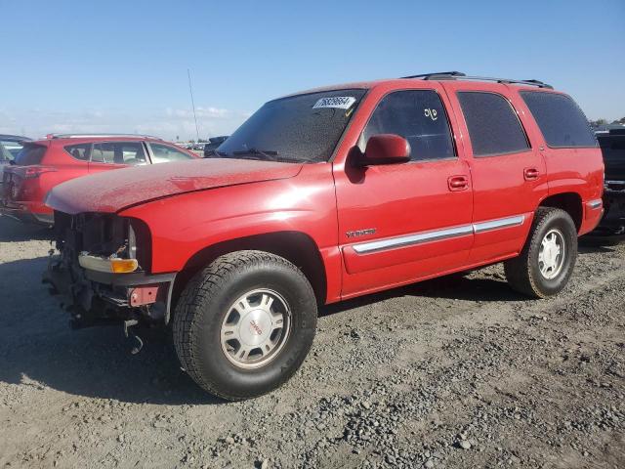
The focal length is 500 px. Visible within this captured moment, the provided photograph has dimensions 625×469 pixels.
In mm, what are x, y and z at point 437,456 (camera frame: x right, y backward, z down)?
(587, -2334, 1047)

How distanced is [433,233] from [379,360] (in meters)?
1.01

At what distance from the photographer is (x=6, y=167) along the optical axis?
7676 mm

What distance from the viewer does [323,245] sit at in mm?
3125

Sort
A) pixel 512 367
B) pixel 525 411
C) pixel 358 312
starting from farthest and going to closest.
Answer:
pixel 358 312, pixel 512 367, pixel 525 411

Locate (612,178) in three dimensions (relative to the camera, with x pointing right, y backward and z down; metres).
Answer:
(4.27, -7.05, -0.80)

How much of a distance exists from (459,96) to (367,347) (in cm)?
214

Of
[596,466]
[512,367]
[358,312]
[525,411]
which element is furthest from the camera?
[358,312]

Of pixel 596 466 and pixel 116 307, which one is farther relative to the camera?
pixel 116 307

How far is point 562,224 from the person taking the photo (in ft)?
15.2

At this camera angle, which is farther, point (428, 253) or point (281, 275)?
point (428, 253)

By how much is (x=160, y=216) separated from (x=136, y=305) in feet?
1.61

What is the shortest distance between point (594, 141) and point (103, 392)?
5.02m

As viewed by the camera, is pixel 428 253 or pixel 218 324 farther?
pixel 428 253

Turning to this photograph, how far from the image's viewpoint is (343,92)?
147 inches

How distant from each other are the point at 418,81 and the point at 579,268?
11.2ft

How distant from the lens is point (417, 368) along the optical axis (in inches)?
127

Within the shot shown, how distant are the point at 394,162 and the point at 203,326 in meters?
1.59

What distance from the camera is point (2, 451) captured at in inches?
96.2

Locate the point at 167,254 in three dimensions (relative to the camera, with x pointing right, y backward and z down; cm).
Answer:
(-77, -262, 11)

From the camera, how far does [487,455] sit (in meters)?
2.33

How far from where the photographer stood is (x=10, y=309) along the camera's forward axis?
4.36 metres

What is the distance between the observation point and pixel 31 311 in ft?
14.2
